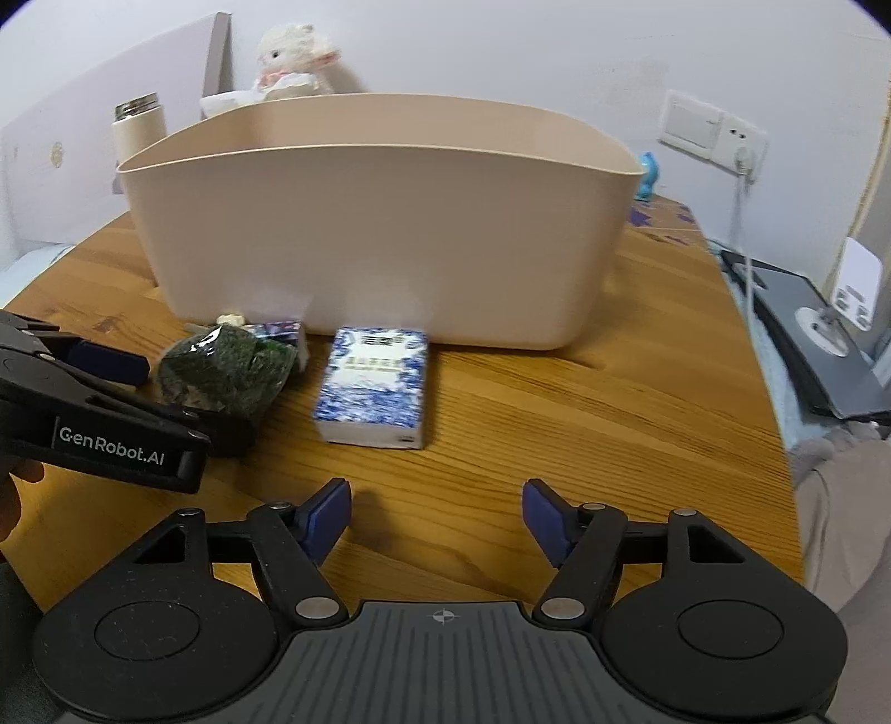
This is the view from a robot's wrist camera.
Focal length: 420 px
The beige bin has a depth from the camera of 17 cm.
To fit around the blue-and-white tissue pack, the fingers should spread 5 cm.
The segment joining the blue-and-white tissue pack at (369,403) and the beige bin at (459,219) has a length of 9 cm.
